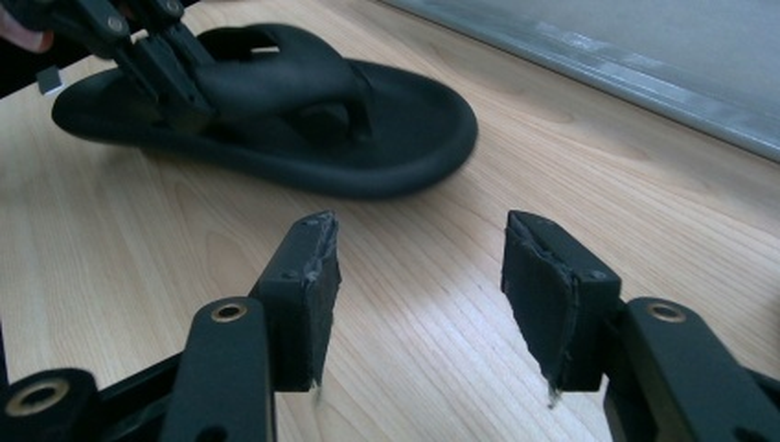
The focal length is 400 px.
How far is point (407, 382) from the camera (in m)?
0.181
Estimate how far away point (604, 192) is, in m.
0.221
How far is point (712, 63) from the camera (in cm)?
25.8
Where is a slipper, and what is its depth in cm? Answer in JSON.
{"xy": [339, 126], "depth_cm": 21.3}
